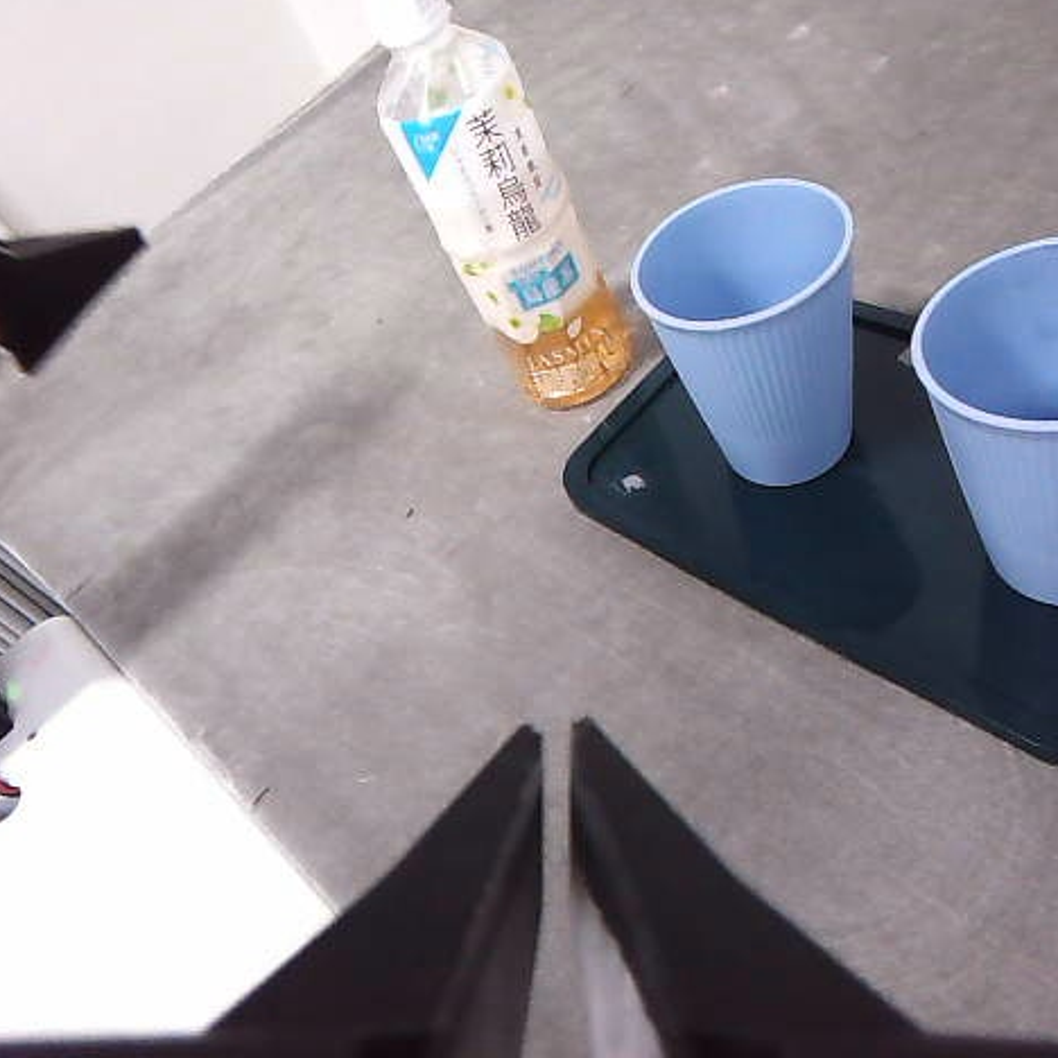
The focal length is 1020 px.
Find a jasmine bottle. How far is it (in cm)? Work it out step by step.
Position in the image: (500, 200)
Endpoints: (431, 218), (550, 159)
Size in pixels = √((550 - 431)² + (218 - 159)²) = 133 px
Actual size ≈ 5.7 cm
Depth = focal length · actual size / size in pixels = 1020 · 5.7 / 133 = 43.7 cm
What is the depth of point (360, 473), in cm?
55.4
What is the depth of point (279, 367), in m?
0.648
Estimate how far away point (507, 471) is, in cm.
51.4
